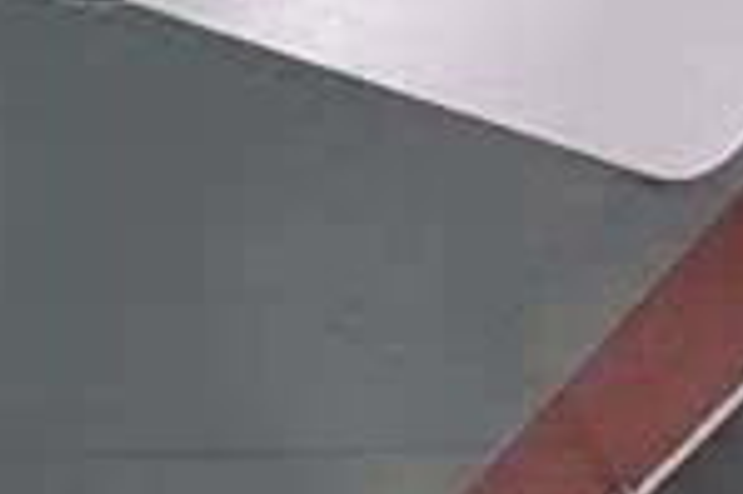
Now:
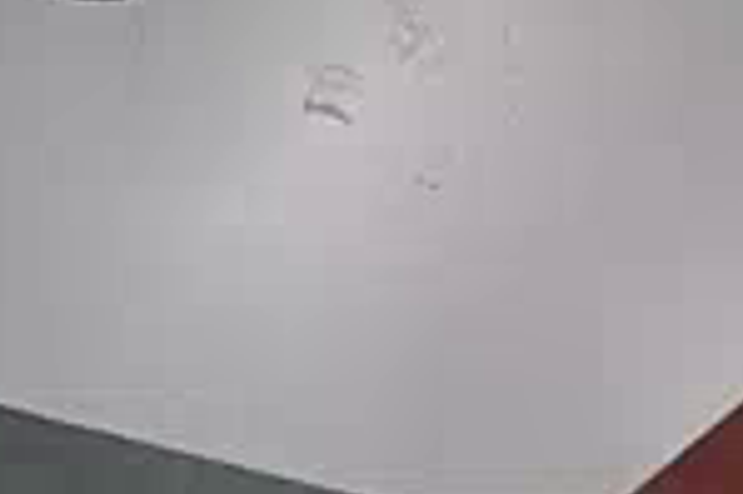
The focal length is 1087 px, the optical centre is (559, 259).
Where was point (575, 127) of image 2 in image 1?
out of view
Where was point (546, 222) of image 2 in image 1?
out of view
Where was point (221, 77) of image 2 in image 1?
out of view
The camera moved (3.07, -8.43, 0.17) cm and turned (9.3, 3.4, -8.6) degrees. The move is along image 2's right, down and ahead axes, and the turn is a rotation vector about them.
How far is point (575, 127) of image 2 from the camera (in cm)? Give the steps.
In image 1: out of view, so can't triangulate
Depth ~ 35.7 cm
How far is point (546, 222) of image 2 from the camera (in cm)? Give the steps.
In image 1: out of view, so can't triangulate
Depth ~ 38.5 cm
